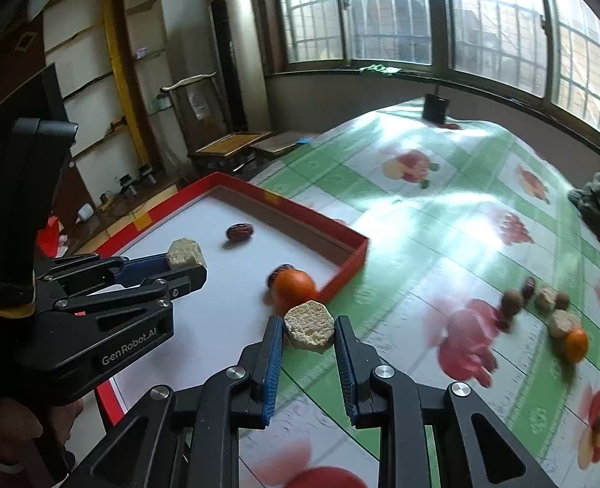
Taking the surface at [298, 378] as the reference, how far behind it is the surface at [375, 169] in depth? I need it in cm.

Approximately 19.6 centimetres

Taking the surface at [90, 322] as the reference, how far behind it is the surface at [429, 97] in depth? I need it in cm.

Approximately 34.9 centimetres

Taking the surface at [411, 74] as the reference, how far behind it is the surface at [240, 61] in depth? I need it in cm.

Approximately 37.1 centimetres

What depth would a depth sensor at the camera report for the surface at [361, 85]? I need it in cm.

Approximately 131.1 centimetres

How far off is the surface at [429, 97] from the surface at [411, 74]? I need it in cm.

Approximately 98.6 centimetres

